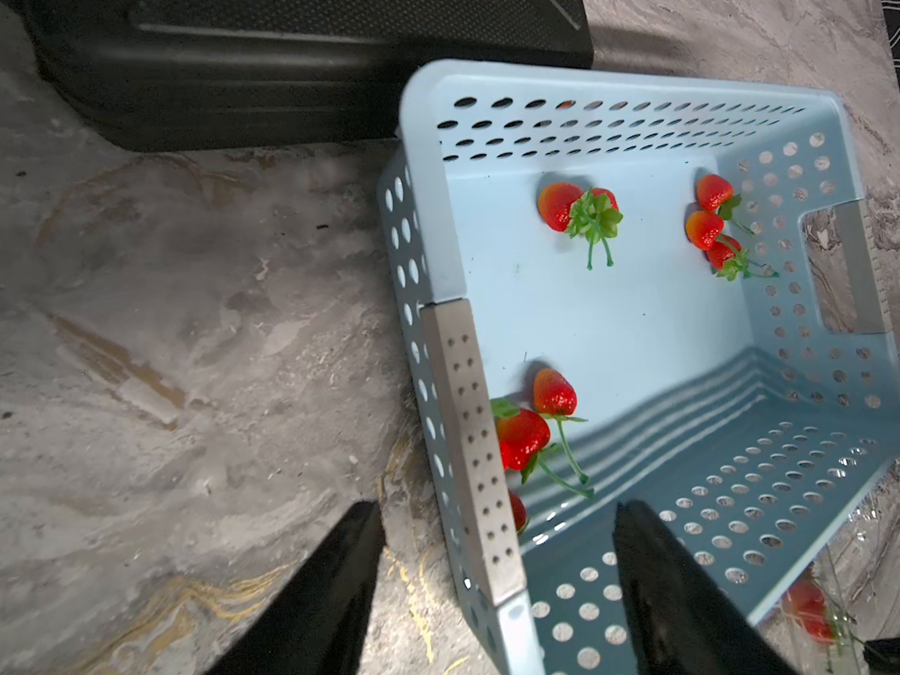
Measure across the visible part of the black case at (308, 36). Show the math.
Real span ≈ 17.6 cm
Edges: (30, 36), (589, 36)
Apparent span = 589 - 30 = 559 px
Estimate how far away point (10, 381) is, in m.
0.132
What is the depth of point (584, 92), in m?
0.161
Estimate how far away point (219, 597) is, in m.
0.153
